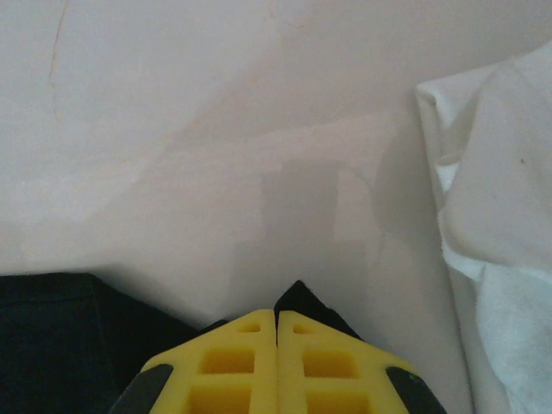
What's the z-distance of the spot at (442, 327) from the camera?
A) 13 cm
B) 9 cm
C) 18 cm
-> A
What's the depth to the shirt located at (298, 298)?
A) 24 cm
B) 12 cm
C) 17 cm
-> B
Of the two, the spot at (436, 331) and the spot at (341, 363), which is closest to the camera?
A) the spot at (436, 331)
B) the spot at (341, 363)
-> B
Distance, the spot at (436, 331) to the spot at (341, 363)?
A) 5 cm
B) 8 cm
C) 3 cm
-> B
